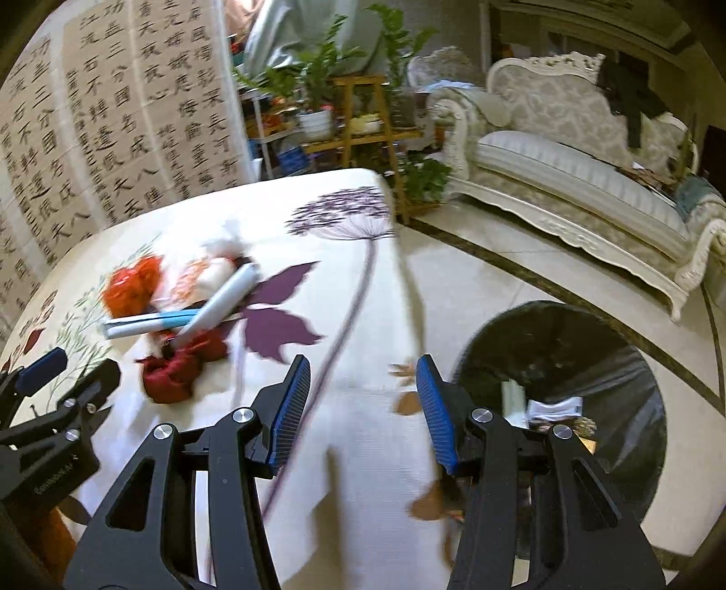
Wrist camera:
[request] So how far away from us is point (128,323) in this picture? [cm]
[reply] 13.5
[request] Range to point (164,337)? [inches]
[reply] 6.1
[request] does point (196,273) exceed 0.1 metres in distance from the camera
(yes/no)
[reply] Yes
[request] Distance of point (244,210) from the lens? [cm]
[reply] 33.2
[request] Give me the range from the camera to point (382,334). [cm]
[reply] 17.6
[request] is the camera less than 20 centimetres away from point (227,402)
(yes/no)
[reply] Yes
